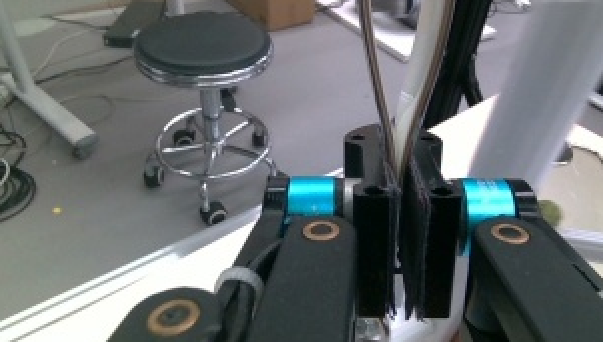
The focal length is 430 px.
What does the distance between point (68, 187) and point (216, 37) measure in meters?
0.616

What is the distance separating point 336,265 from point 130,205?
126.2 cm

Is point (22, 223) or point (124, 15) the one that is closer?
point (22, 223)

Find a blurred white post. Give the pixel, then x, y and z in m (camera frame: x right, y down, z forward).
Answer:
(564,75), at (0.057, -0.021, 0.087)

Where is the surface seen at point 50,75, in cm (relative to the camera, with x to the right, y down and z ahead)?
(-93.8, -36.6, 171.8)

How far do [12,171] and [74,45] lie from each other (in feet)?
2.685

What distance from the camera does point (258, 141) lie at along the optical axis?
53.46 inches

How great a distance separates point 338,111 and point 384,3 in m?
0.901

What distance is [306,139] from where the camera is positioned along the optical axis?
148.4 centimetres

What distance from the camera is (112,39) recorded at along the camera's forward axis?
190.3 cm

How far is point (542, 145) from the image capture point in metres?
0.100

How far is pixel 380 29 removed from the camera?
2.120 metres

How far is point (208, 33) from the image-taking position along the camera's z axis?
3.522ft

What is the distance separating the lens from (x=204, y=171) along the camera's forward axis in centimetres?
119.2

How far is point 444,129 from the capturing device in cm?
51.8

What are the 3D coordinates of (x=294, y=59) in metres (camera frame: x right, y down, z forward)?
(-0.026, -0.495, 1.903)

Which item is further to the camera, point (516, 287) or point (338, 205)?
point (338, 205)

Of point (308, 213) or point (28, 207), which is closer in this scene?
point (308, 213)
